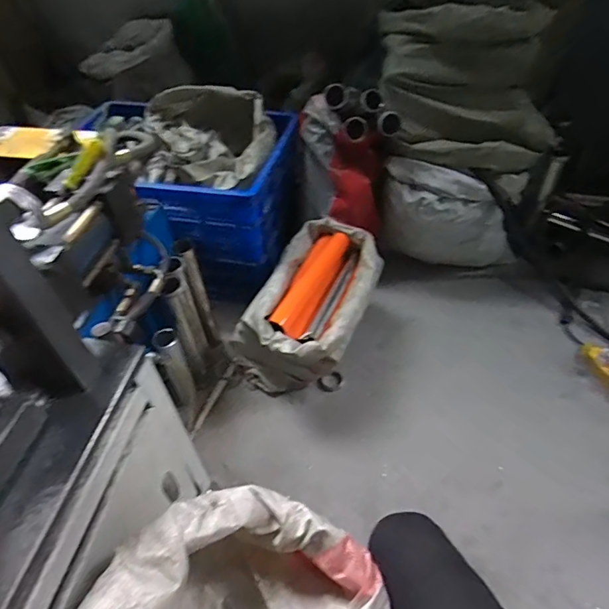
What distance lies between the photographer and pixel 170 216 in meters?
1.203

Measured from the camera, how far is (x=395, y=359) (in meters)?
1.301

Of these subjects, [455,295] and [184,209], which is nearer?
[184,209]

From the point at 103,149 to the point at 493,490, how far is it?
1062mm

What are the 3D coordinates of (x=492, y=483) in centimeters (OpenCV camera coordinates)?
(44.8, 42.8, 106.6)

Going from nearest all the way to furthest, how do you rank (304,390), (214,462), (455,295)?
(214,462)
(304,390)
(455,295)

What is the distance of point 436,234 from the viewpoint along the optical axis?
1397 mm

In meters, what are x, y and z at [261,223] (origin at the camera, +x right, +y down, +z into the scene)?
(-0.119, -0.223, 1.226)

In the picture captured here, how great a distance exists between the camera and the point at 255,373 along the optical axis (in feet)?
3.968

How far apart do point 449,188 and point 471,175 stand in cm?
6.7

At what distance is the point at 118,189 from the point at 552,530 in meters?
1.103

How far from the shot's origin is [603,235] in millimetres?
1650

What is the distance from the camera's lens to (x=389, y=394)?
122.0 centimetres

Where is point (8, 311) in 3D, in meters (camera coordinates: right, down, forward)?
(-0.305, 0.007, 0.461)

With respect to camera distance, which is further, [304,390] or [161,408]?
[304,390]

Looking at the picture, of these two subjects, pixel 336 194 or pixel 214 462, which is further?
pixel 336 194

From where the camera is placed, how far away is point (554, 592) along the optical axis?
894mm

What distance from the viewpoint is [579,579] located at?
3.009 ft

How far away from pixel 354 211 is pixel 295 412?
61.2 centimetres

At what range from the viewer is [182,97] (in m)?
1.281

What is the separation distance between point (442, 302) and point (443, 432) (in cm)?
46.2

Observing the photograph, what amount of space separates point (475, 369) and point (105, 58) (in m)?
1.870

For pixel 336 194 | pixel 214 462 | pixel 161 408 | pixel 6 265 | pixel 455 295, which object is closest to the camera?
pixel 6 265
